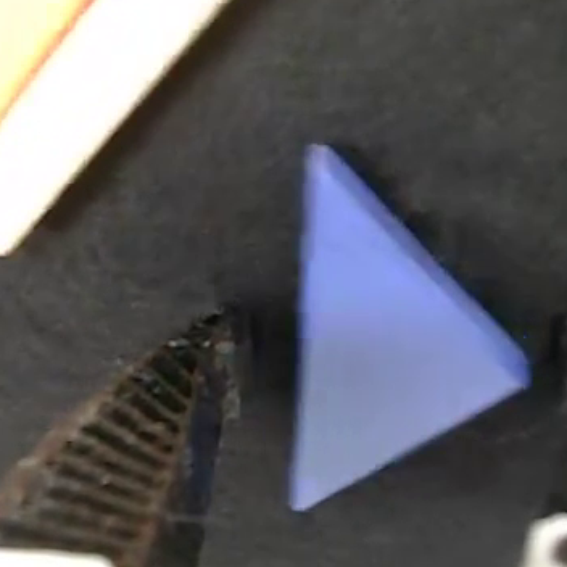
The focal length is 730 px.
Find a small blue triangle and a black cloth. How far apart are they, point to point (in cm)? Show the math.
Small blue triangle: pixel (405, 360), depth ≈ 10.7 cm
Black cloth: pixel (566, 50), depth ≈ 9.1 cm
Gap in the image plane ≈ 4.5 cm
Depth gap = 10.7 - 9.1 = 1.6 cm
Straight-line distance = sqrt(gap in the image plane^2 + depth gap^2) = sqrt(4.5^2 + 1.6^2) = 4.8 cm
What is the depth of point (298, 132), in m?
0.10
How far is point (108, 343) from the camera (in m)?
0.12
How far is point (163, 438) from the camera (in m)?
0.09
